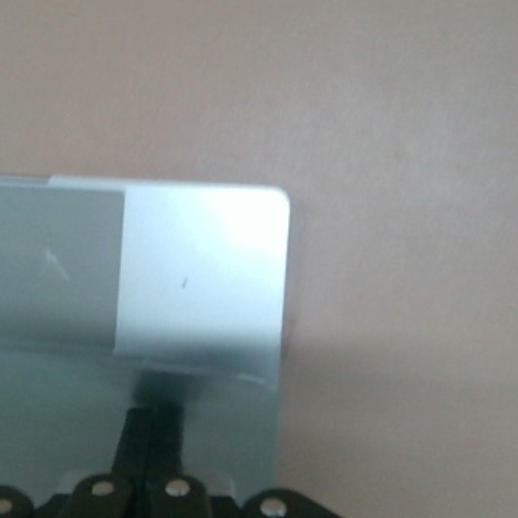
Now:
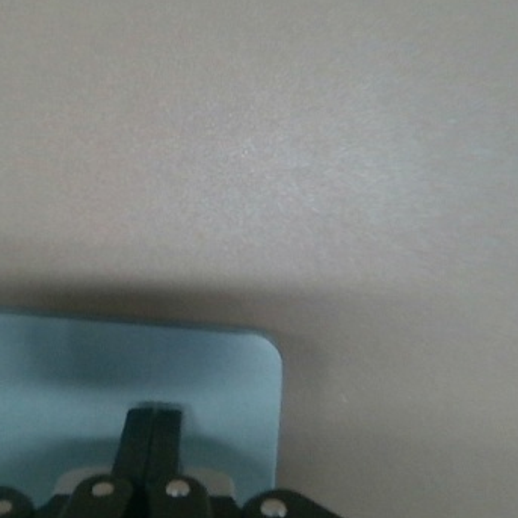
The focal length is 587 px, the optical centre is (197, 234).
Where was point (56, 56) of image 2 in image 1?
[147, 35]
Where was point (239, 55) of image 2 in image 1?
[259, 30]
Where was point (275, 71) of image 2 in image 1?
[282, 39]
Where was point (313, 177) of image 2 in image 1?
[306, 103]
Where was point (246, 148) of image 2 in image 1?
[264, 87]
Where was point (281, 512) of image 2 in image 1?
on the gripper
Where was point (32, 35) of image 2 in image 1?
[132, 23]
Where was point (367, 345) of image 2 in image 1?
[342, 207]
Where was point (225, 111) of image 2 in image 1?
[251, 64]
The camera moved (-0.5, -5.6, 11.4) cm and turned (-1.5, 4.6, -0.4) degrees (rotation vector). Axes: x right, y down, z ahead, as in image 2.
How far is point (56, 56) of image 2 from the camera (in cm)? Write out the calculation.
In image 1: (147, 35)
Lens distortion: small
Without the rotation = (147, 35) rotated by (1.5, -4.6, 0.4) degrees = (100, 15)
Parallax in x = 100 - 56 = 44 px
Pixels from centre = 100 - 197 = -97 px
Depth = (focal length · move right - pixels from centre · move ahead) / parallax = (587 · (-0.5) - (-97) · 11.4) / 44 = (-293.5 - (-1105.8)) / 44 = 812.3 / 44 = 18.5 cm
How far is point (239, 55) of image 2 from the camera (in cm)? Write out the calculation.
In image 1: (259, 30)
Lens distortion: small
Without the rotation = (259, 30) rotated by (1.5, -4.6, 0.4) degrees = (213, 14)
Parallax in y = 14 - 55 = -41 px
Pixels from centre = 14 - 234 = -220 px
Depth = (focal length · move down - pixels from centre · move ahead) / parallax = (587 · (-5.6) - (-220) · 11.4) / (-41) = (-3287.2 - (-2508)) / (-41) = -779.2 / (-41) = 19.0 cm
